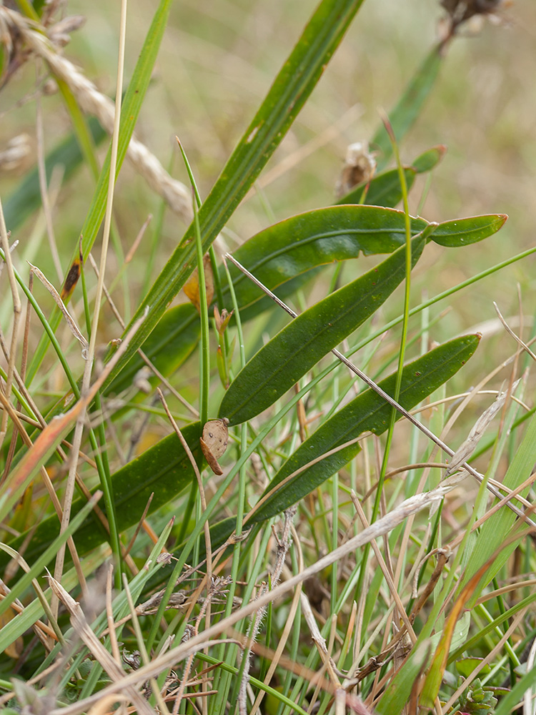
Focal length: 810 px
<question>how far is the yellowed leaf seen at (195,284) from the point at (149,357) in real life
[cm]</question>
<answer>1.9 centimetres</answer>
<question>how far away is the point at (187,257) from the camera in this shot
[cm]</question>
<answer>10.9 centimetres</answer>
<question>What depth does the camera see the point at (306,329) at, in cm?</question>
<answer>10.9 centimetres</answer>
